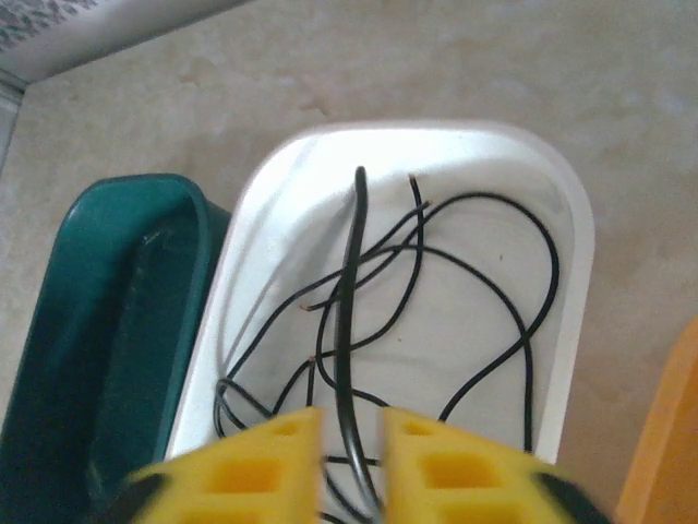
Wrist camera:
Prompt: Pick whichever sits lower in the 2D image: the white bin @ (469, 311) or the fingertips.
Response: the fingertips

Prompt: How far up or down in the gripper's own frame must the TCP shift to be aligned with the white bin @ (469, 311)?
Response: down 4.0 cm

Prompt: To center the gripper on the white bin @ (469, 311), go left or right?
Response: right

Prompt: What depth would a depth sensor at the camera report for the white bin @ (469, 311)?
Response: roughly 21.2 cm

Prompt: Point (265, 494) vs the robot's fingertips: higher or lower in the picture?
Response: lower

